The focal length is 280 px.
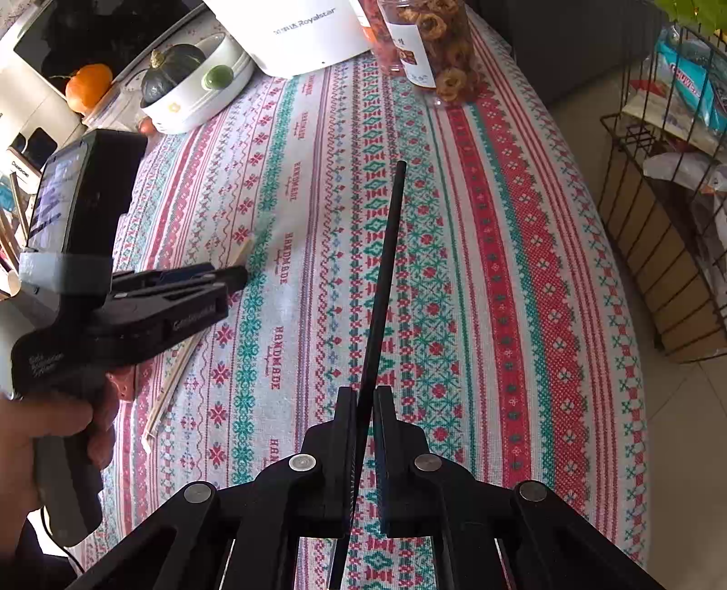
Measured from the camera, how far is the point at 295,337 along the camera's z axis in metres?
0.20

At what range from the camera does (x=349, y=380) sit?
18.3 centimetres

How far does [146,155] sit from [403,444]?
557 millimetres

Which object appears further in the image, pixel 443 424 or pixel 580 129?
pixel 580 129

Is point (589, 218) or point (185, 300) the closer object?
point (185, 300)

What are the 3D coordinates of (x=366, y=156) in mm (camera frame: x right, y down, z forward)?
(2, -116, 238)

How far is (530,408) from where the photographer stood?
0.14 m

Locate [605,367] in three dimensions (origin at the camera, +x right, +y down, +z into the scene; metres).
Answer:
(0.122, 0.032, 0.131)

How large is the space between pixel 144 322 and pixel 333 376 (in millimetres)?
109

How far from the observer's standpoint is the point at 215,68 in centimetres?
27.2

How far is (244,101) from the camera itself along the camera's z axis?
0.34 m

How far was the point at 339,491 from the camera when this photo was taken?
72mm

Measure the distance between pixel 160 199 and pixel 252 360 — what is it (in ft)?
0.90

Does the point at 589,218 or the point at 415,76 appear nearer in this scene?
the point at 589,218

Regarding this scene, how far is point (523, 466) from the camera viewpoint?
0.13 m

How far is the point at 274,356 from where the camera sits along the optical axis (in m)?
0.21

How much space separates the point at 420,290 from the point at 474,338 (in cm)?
4.2
